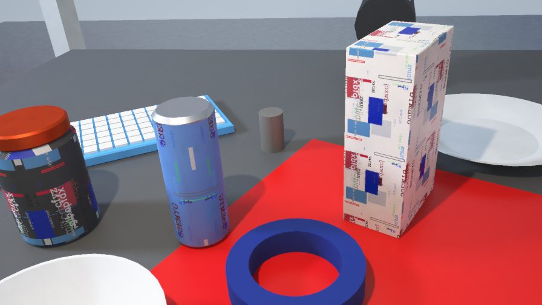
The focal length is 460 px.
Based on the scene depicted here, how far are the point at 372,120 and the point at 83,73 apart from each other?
2.368 ft

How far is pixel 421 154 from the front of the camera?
0.42m

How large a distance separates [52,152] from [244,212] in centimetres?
19.0

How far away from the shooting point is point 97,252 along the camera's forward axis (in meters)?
0.43

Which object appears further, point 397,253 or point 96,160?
point 96,160

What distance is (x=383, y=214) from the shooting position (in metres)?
0.42

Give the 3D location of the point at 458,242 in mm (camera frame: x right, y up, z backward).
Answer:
(170, -81, -415)

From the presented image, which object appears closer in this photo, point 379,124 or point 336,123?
point 379,124

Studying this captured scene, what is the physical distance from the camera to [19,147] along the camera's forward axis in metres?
0.39

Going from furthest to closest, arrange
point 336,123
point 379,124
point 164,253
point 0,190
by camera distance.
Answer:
point 336,123, point 0,190, point 164,253, point 379,124

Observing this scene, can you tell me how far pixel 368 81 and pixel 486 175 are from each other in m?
0.23

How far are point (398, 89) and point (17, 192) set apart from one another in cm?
34.2

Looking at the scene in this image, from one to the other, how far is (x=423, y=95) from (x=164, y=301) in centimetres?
25.8

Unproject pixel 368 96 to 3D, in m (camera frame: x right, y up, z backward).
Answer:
(0.081, 0.046, -0.377)

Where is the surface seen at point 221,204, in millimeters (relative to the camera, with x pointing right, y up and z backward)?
(-46, -48, -418)

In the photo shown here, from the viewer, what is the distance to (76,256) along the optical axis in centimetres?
36.2

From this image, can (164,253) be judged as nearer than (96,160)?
Yes

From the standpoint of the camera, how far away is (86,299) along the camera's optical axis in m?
0.36

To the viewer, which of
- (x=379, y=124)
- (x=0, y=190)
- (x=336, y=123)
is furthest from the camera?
(x=336, y=123)

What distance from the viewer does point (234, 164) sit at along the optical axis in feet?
1.85

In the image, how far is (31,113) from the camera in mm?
429

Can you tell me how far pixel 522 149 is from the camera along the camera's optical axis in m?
0.55

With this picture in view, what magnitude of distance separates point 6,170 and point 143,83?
468 mm
